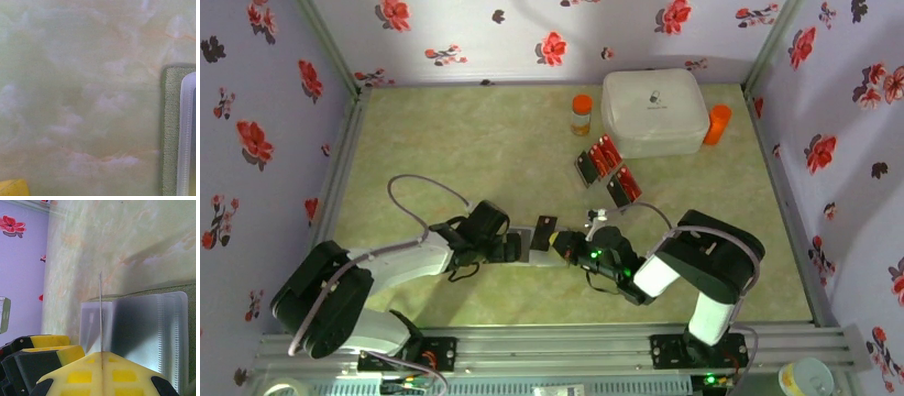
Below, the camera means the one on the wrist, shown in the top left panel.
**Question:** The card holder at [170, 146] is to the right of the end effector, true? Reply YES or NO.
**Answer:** YES

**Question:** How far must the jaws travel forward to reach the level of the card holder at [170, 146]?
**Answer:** That'd be 0.5 inches.

